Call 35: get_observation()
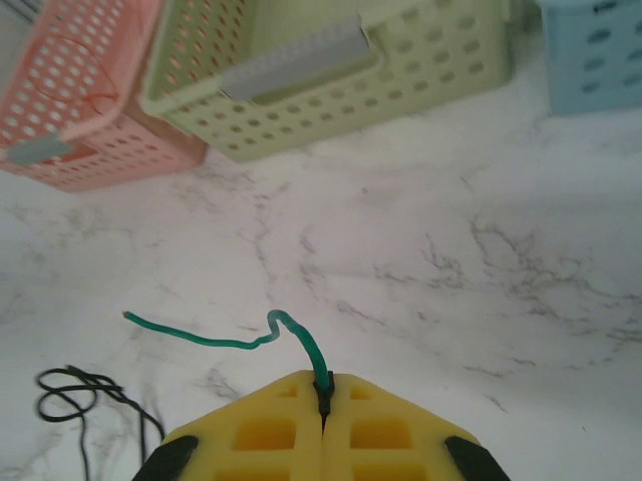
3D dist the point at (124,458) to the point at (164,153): 0.22 meters
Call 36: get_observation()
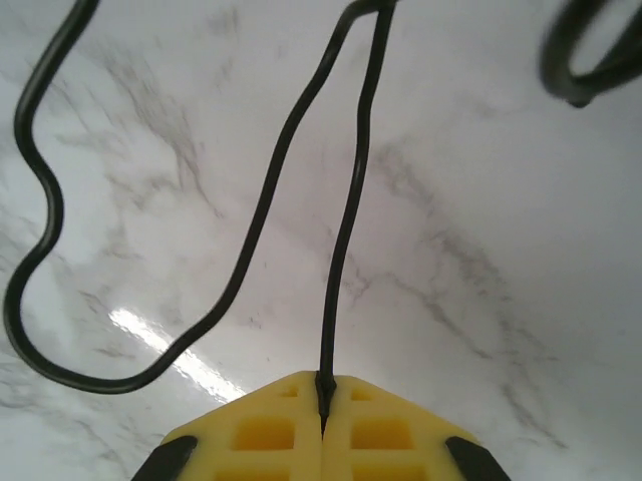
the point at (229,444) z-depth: 0.06 meters
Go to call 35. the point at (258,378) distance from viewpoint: 0.23 meters
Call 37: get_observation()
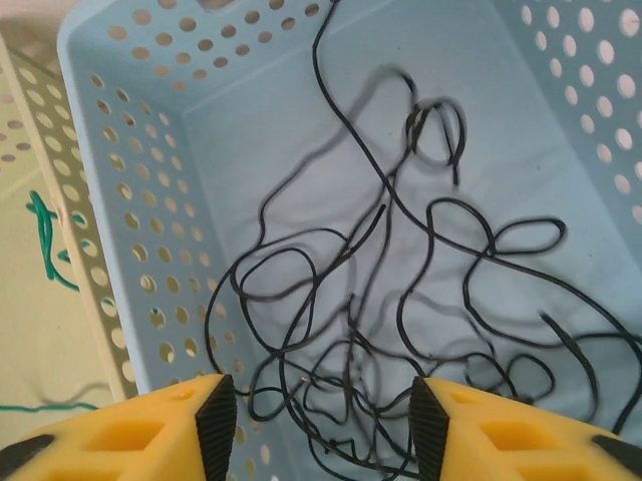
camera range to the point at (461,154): 0.20 meters
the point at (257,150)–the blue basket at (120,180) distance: 0.08 meters
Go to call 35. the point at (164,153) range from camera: 0.30 meters
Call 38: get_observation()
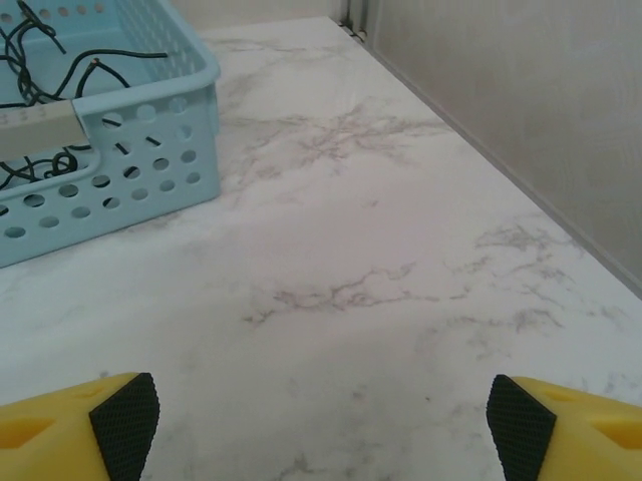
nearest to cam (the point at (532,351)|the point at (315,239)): the point at (532,351)
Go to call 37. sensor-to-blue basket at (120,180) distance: 0.18 meters
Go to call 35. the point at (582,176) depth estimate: 0.19 meters
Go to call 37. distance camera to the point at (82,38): 0.18 meters
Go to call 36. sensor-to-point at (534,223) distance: 0.14 meters
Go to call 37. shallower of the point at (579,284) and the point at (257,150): the point at (579,284)
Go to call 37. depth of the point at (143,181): 0.19 meters
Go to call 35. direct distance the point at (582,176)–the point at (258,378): 0.20 meters
